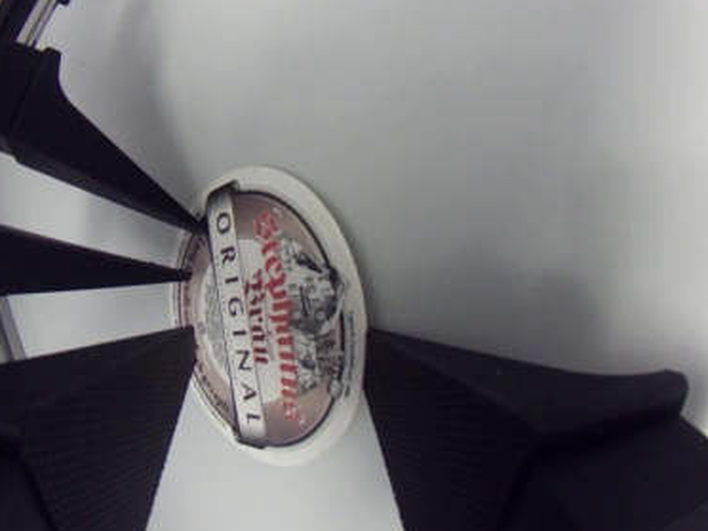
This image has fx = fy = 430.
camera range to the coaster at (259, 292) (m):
0.13
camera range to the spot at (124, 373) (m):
0.08
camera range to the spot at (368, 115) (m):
0.11
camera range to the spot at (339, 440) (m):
0.13
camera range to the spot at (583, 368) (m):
0.09
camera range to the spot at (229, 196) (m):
0.14
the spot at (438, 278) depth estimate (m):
0.10
